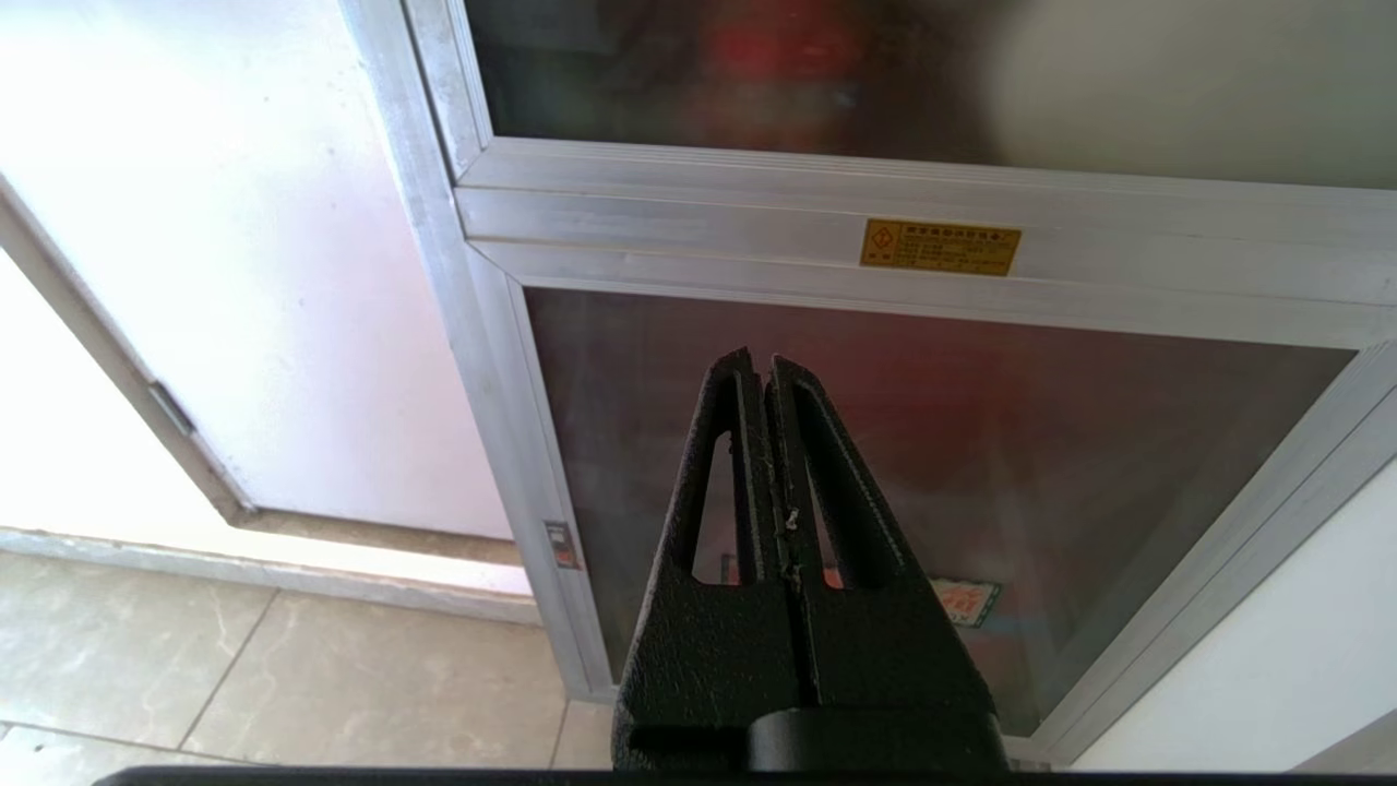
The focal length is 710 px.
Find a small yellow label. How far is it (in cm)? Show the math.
Pixel: (904, 243)
Edge pixels: (863, 241), (1015, 253)
Size in pixels = √((1015 - 863)² + (253 - 241)²) = 152 px
Actual size ≈ 8.4 cm
Depth = focal length · actual size / size in pixels = 710 · 8.4 / 152 = 39.2 cm
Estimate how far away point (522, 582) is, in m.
1.130
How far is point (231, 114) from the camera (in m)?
0.661
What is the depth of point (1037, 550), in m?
0.574
